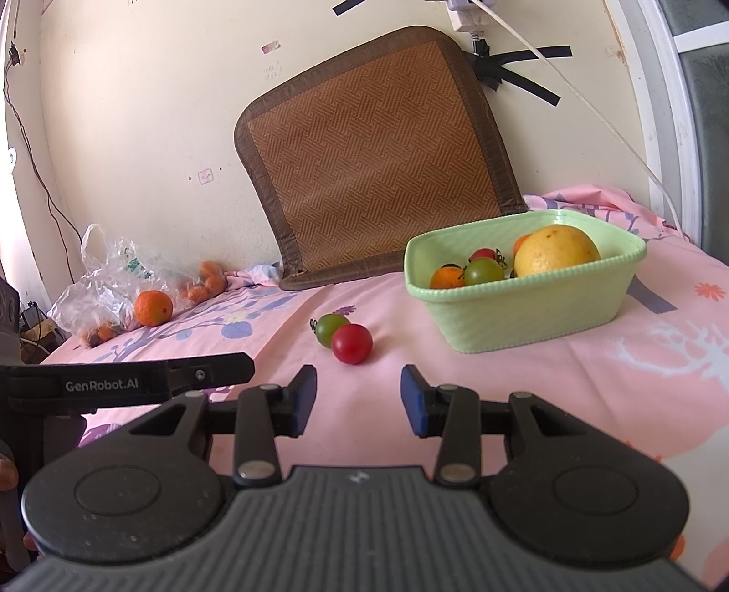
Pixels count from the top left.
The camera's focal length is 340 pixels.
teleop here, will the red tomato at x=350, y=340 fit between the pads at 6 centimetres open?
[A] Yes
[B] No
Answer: A
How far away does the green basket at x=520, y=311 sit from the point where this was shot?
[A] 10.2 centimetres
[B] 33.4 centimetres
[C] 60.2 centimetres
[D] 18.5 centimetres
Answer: D
